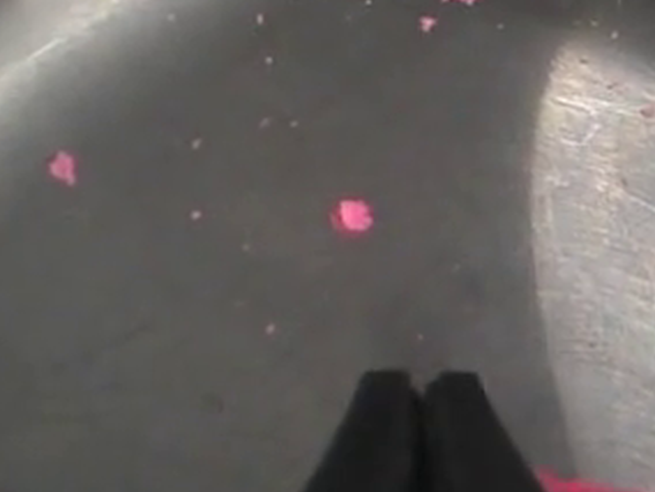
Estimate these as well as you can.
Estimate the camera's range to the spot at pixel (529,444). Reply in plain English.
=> Around 0.169 m.
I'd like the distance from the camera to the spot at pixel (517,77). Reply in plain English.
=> Somewhere near 0.196 m.
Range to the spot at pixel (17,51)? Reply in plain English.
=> 0.151 m from the camera.
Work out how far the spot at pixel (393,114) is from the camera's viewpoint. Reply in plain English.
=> 0.180 m, roughly.
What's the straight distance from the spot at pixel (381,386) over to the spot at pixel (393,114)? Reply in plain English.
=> Approximately 0.076 m.
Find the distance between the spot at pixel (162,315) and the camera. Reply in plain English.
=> Its depth is about 0.151 m.
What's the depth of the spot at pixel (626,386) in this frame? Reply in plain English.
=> 0.181 m, roughly.
